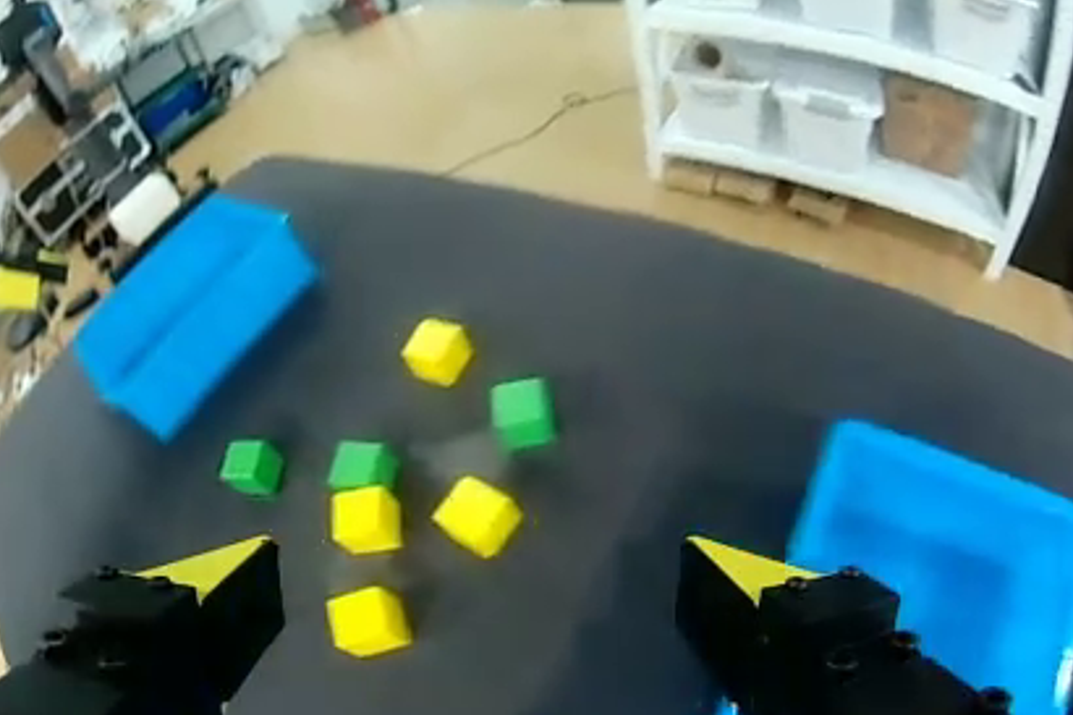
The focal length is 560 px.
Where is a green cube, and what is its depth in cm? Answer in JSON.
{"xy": [524, 422], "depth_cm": 32.6}
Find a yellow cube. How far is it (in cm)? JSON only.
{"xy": [477, 514], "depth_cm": 29.4}
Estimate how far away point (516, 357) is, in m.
0.393
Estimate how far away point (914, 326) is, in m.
0.317
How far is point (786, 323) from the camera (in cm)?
35.0
